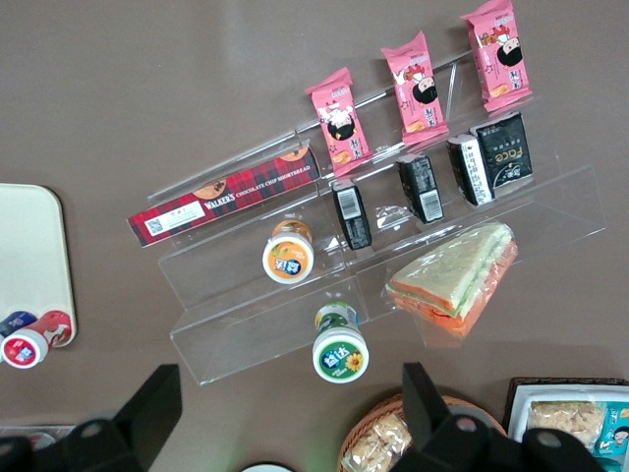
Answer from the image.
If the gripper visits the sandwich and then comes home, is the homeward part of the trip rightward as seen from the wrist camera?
no
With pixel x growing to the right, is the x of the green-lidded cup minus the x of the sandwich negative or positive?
negative
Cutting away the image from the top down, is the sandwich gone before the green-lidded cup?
yes
